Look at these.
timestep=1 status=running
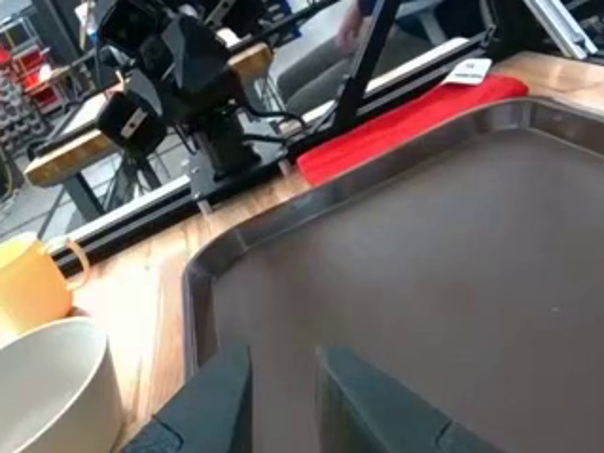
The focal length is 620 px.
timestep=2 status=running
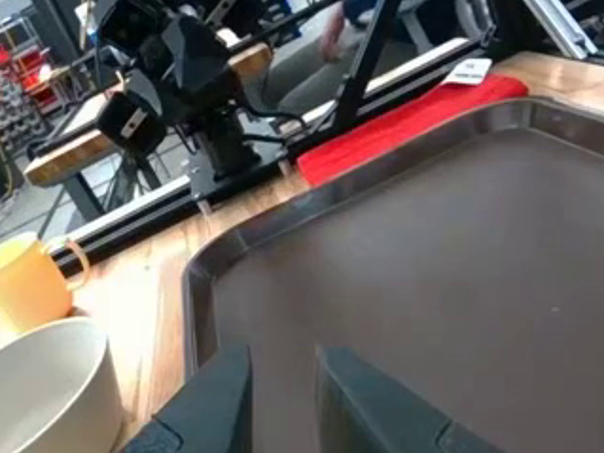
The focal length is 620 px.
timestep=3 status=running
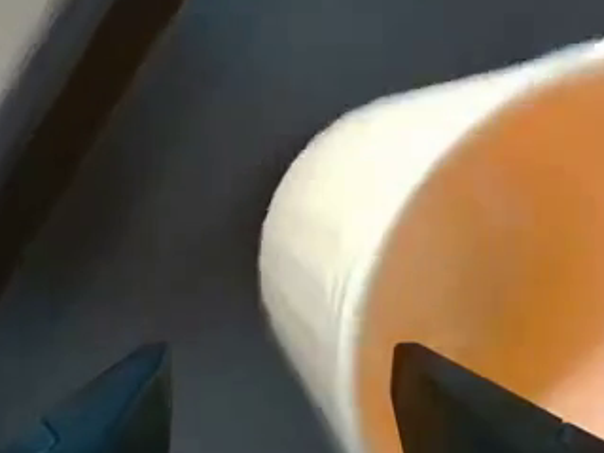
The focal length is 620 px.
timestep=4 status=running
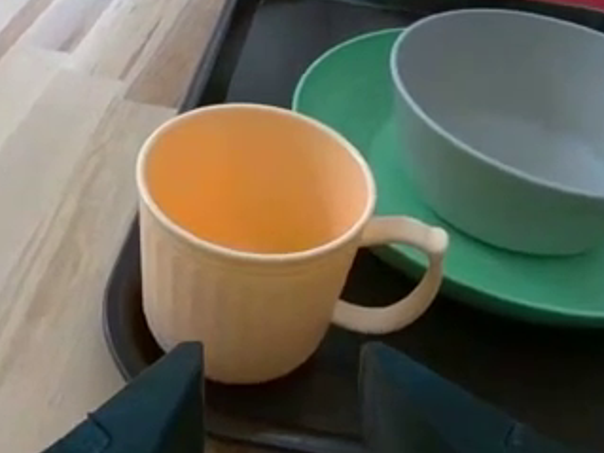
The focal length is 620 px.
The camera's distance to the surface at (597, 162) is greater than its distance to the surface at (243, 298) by 18 cm.
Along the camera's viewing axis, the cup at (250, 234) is 28 cm out.
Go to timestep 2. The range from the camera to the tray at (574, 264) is 38 cm.
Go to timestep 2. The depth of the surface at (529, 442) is 29 cm.
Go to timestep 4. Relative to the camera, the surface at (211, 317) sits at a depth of 22 cm.
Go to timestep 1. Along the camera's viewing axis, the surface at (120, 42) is 56 cm out.
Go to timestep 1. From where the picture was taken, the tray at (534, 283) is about 38 cm away.
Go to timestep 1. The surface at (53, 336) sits 46 cm from the camera.
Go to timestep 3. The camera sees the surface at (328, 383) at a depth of 9 cm.
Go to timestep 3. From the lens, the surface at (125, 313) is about 16 cm away.
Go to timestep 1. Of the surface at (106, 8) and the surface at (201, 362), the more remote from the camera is the surface at (106, 8).
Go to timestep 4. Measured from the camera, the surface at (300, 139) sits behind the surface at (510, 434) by 18 cm.
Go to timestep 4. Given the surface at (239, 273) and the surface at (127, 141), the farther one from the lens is the surface at (127, 141).
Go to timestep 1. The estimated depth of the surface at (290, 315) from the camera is 46 cm.
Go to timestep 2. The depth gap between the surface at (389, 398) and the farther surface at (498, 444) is 21 cm.
